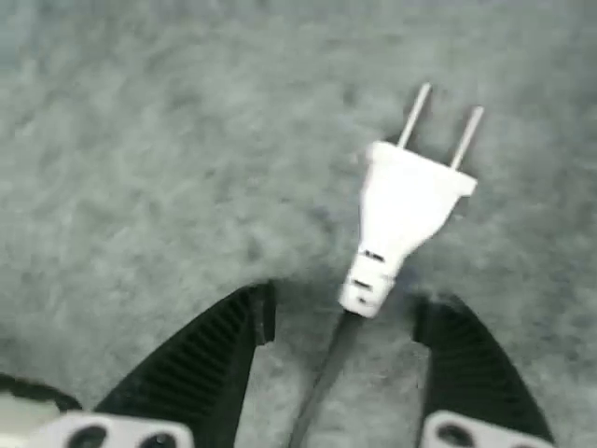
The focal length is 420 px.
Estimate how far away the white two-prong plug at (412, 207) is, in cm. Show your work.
True size ~ 2.5 cm
Edges: (366, 171), (440, 229)
Apparent size = sqrt((440 - 366)**2 + (229 - 171)**2) = 94 px
Distance = focal length * true size / apparent size = 420 * 2.5 / 94 = 11.2 cm
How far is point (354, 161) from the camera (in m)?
0.102
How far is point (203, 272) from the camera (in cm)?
11.9
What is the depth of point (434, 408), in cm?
8.1
